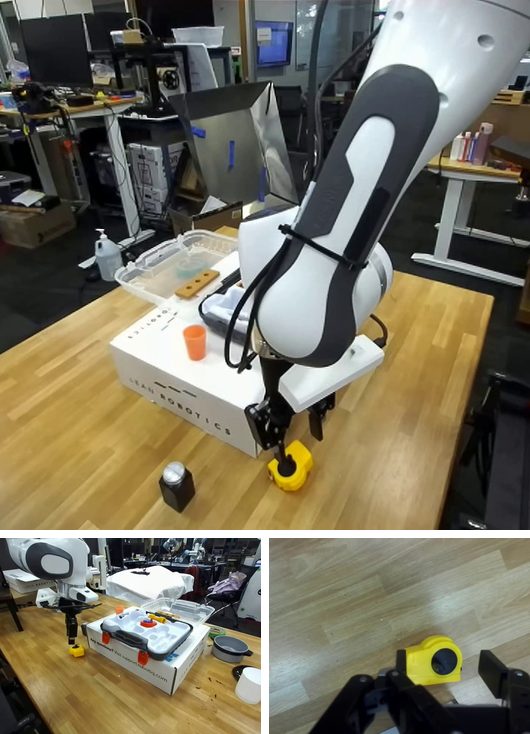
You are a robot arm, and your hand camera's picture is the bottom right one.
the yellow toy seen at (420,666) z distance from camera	18.6cm
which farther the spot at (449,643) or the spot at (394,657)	the spot at (394,657)
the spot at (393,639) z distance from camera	23.3cm
